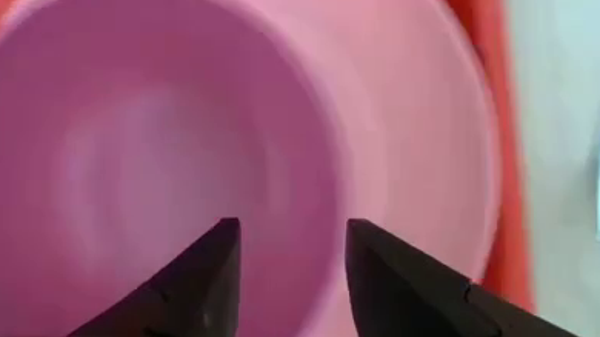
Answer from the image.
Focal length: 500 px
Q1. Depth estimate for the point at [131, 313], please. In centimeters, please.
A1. 6.6cm.

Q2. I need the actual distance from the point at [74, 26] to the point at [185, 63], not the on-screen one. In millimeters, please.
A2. 43mm.

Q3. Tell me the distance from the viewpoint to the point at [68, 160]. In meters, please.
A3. 0.204m.

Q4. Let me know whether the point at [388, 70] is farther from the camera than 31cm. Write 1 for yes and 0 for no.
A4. 0

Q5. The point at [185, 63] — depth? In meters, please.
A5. 0.193m.

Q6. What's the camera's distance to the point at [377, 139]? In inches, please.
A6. 9.2in.

